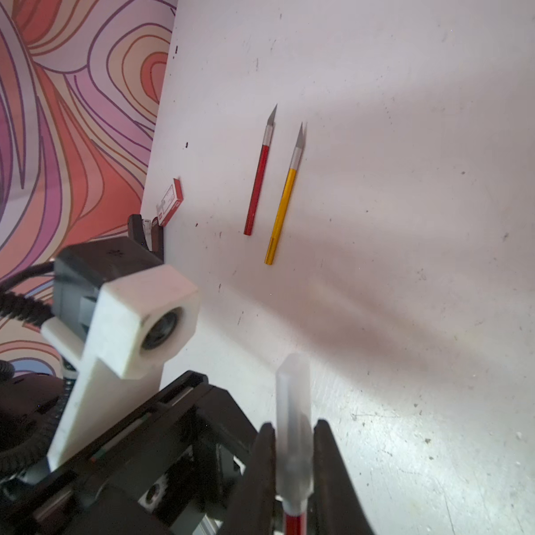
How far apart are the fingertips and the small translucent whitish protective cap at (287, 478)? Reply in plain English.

3 cm in a straight line.

